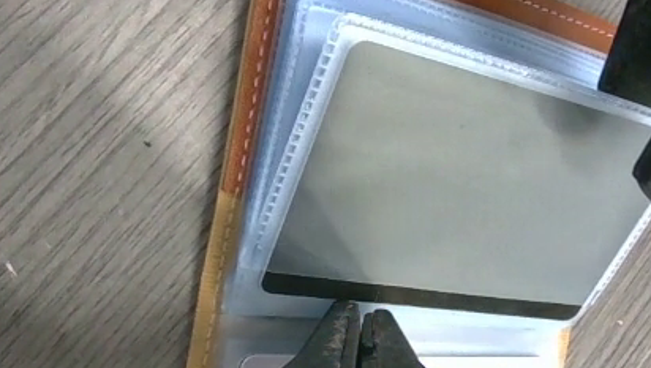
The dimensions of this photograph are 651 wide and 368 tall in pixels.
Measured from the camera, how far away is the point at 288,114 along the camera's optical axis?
5.16 inches

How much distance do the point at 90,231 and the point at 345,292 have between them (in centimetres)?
5.2

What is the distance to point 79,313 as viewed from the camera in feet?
0.428

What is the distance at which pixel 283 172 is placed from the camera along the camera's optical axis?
13.1 cm

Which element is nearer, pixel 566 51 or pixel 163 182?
pixel 163 182

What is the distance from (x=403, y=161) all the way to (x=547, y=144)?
3.4 cm

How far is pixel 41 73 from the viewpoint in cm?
12.4

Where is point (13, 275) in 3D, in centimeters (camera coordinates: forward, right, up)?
(12.5, -5.6, -1.7)

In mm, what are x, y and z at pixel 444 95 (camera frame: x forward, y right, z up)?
(136, 24, 17)

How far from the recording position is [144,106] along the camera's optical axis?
0.132 meters

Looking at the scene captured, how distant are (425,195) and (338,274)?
2.4cm

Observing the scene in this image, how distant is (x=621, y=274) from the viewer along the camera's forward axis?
19.4cm

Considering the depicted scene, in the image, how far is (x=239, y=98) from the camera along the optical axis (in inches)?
5.38

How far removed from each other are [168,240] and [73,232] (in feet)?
0.057

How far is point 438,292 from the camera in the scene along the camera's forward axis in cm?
15.1

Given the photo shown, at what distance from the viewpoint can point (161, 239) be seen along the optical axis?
0.136m

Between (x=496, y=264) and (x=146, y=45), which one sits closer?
(x=146, y=45)

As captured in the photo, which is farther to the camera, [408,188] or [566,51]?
[566,51]

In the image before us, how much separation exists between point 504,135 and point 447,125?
14mm

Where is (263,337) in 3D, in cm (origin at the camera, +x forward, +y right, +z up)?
(14.0, -1.3, -3.2)

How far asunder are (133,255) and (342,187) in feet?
0.139
